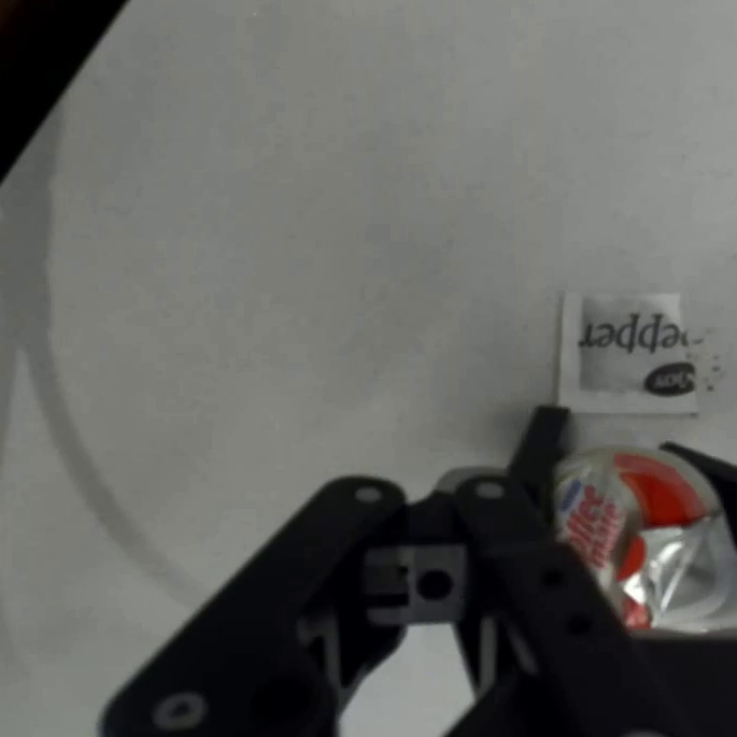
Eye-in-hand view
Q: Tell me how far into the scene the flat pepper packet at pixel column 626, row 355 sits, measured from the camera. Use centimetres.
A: I'd estimate 16.7 centimetres.
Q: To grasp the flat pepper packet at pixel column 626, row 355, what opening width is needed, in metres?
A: It's about 0.028 metres across.
